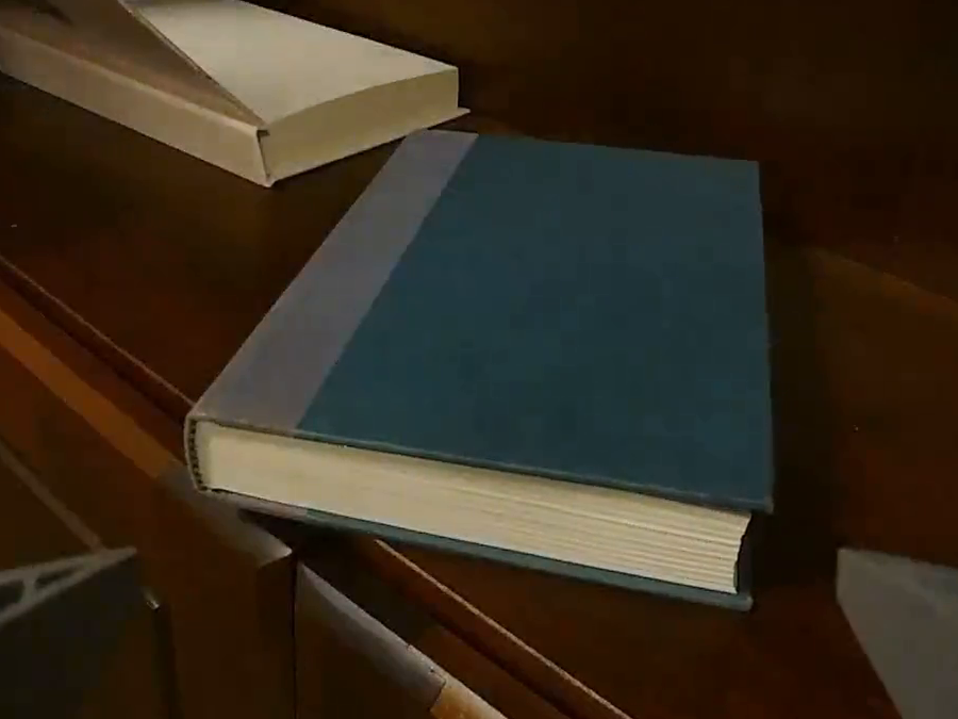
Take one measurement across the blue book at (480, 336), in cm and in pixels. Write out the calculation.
Physical span ~ 16.0 cm
Endpoints: (279, 300), (770, 389)
Apparent span = sqrt((770 - 279)**2 + (389 - 300)**2) = 499 px
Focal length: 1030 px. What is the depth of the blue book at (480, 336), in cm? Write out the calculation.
Distance = focal length * physical span / apparent span = 1030 * 16.0 / 499 = 33.0 cm
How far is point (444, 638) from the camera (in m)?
0.273
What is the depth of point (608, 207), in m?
0.428
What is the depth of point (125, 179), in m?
0.491
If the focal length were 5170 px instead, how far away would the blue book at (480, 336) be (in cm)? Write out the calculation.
Distance = focal length * physical span / apparent span = 5170 * 16.0 / 499 = 165.8 cm
